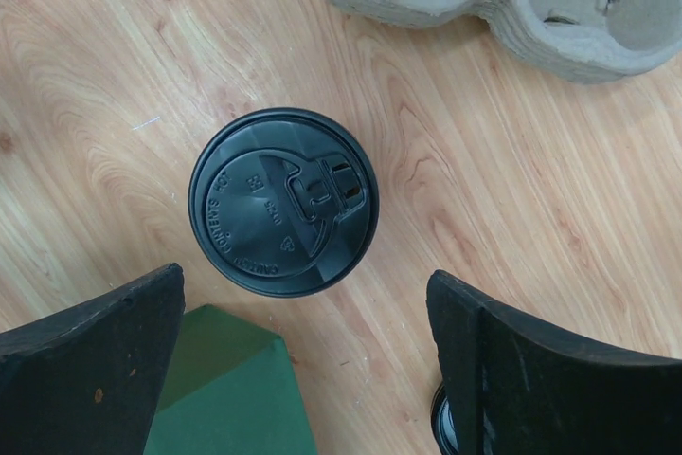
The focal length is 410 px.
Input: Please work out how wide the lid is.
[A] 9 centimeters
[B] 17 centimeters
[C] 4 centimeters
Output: A
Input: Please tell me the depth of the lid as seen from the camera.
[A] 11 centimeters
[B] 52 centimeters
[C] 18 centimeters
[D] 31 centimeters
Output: C
